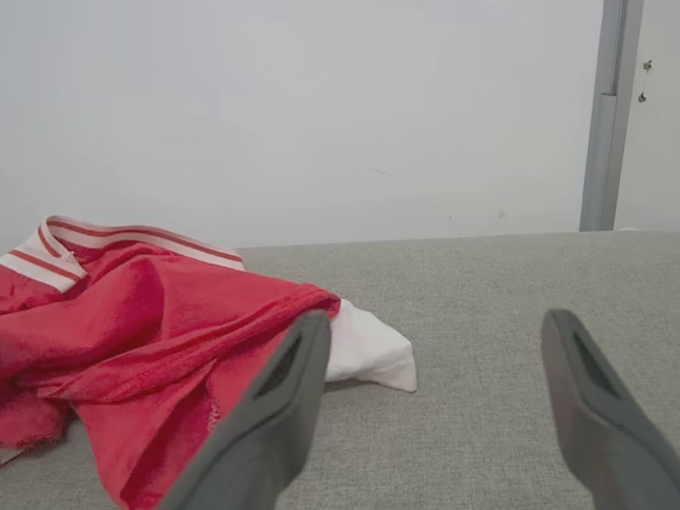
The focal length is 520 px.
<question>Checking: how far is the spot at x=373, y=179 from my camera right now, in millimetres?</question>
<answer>630 millimetres</answer>
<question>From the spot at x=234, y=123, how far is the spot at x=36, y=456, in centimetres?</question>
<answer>41.6 centimetres</answer>
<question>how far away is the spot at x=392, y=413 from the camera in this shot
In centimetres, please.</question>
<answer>27.4 centimetres</answer>
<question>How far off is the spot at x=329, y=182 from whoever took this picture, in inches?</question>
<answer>25.1 inches</answer>
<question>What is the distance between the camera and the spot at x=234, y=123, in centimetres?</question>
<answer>61.5 centimetres</answer>
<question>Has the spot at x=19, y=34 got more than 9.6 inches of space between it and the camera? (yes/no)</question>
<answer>Yes</answer>
